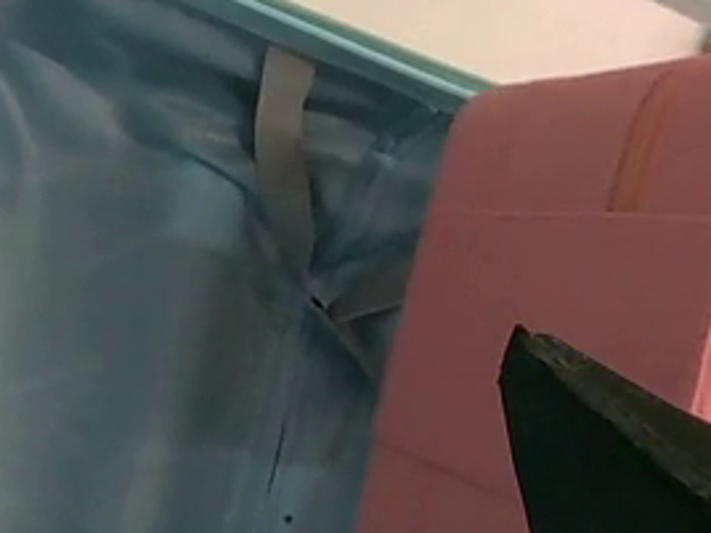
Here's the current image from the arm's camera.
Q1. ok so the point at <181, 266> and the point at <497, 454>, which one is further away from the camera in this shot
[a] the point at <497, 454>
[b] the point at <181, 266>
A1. b

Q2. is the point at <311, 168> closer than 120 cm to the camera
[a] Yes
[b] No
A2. a

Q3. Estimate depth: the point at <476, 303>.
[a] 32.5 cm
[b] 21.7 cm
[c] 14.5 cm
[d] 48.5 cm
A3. a

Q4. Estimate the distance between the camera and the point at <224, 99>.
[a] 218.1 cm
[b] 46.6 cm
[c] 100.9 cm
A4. b

